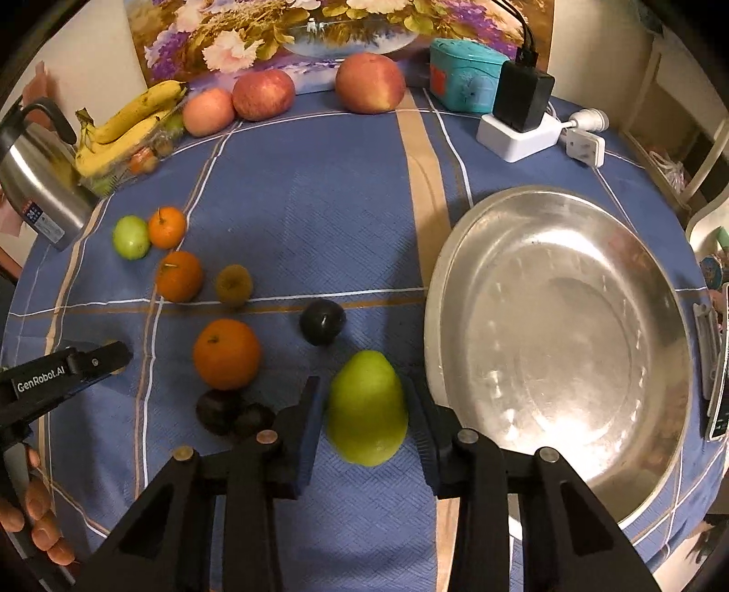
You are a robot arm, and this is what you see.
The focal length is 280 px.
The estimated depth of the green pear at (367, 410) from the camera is 110 mm.
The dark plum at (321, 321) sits 142 mm from the camera.
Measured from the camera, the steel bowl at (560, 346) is 148 mm away.
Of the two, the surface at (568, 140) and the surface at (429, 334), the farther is the surface at (568, 140).
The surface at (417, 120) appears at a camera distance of 238 mm.
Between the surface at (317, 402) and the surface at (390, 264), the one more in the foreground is the surface at (317, 402).
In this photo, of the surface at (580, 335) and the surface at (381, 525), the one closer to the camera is the surface at (381, 525).
